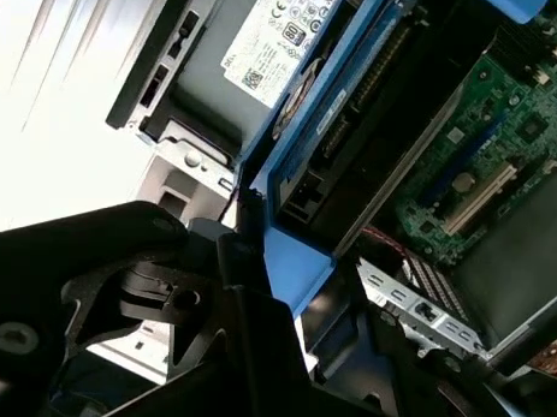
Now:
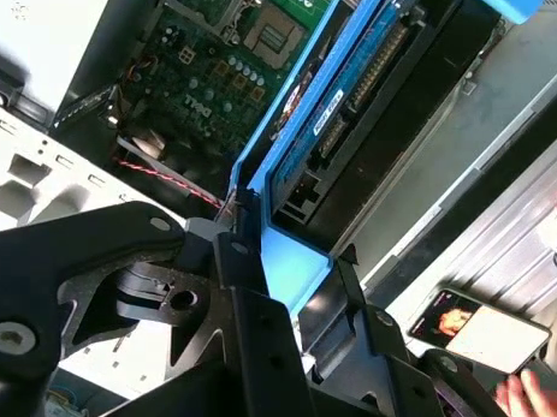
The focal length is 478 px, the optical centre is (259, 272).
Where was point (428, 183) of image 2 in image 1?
out of view
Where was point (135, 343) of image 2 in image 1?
hidden
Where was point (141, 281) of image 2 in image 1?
moved
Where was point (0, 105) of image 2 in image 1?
[224, 165]
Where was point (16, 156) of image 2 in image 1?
[164, 194]
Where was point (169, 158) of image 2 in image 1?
hidden
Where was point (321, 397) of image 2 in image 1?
on the gripper
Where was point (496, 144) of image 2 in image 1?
out of view
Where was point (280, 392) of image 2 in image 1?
on the gripper
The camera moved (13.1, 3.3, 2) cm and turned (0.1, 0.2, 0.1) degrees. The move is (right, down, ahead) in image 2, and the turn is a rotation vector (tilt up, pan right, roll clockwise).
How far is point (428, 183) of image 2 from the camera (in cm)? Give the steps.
In image 1: out of view, so can't triangulate
Estimated depth ≈ 35.8 cm
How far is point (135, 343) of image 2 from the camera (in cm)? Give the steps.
In image 1: hidden, so can't triangulate
Estimated depth ≈ 59.3 cm
